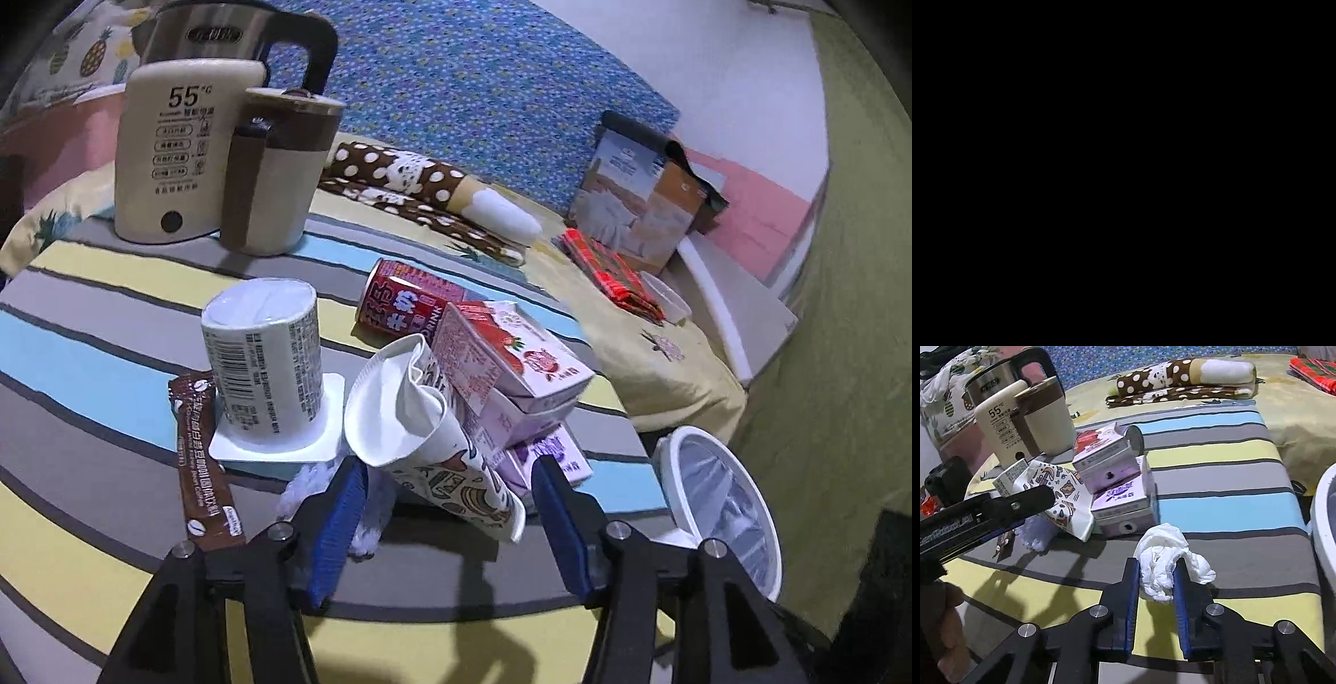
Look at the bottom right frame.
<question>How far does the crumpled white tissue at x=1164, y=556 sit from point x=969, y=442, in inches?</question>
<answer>Close to 52.2 in.</answer>
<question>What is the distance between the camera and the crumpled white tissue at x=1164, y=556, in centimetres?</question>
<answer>Somewhere near 12.0 cm.</answer>
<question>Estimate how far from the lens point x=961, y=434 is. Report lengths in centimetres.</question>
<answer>Maybe 97.0 cm.</answer>
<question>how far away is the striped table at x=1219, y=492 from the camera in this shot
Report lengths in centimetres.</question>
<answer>I'd estimate 21.2 cm.</answer>
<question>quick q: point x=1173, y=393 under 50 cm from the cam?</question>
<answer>no</answer>
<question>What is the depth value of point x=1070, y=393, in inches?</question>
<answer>Maybe 49.5 in.</answer>
